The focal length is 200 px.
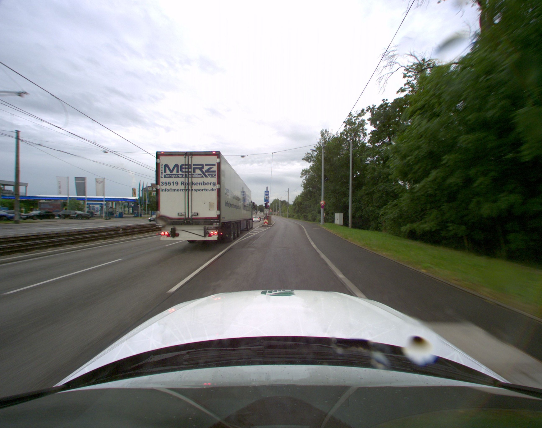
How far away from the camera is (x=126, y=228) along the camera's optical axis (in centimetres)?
1949

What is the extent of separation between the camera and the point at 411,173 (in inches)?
405

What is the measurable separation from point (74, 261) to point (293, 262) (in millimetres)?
7449

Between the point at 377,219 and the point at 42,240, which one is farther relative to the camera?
the point at 377,219

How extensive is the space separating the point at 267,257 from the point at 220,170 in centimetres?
367

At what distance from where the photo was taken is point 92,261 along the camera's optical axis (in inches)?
269

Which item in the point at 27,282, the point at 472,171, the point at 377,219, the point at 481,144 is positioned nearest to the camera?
the point at 27,282

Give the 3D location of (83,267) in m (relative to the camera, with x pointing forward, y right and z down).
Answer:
(5.97, -5.62, 1.60)

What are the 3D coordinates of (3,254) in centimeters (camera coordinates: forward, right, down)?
(758, -1014, 152)

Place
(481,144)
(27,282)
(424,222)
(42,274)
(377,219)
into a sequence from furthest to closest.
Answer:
(377,219) → (424,222) → (481,144) → (42,274) → (27,282)

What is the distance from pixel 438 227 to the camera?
28.9ft

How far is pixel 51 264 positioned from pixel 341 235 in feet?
43.9

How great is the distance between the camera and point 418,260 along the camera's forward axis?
585 cm

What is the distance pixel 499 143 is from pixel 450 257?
3798 millimetres

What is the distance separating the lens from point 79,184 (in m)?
39.4

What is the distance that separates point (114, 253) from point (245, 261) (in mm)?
5936

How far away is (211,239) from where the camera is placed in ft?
25.0

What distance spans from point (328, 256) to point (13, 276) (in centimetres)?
877

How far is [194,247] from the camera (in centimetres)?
949

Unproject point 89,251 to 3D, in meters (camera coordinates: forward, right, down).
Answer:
(8.72, -7.98, 1.66)

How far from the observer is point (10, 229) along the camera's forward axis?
20.7 meters

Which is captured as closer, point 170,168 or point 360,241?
point 170,168
